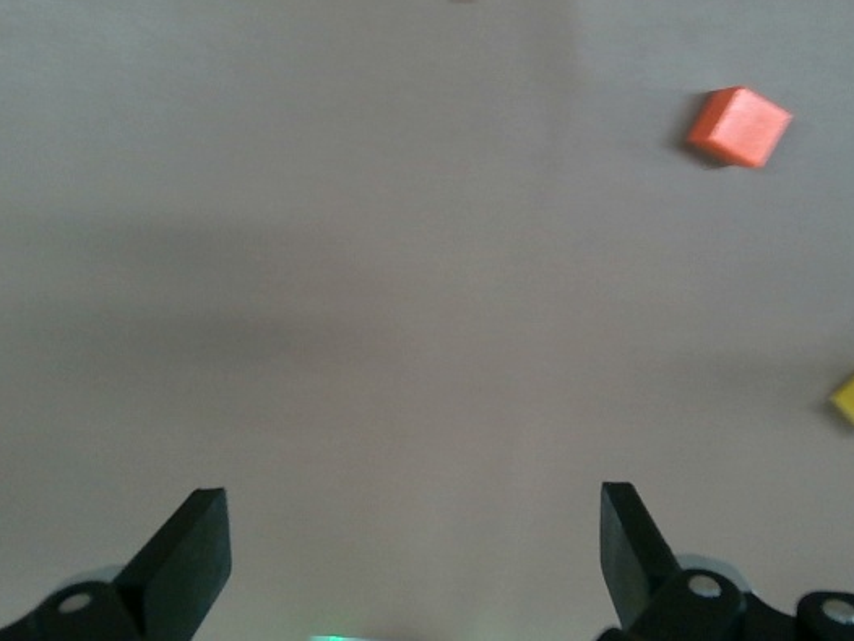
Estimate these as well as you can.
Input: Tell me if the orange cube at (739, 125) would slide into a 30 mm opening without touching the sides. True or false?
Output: false
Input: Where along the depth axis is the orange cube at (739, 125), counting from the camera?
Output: Its depth is about 0.503 m.
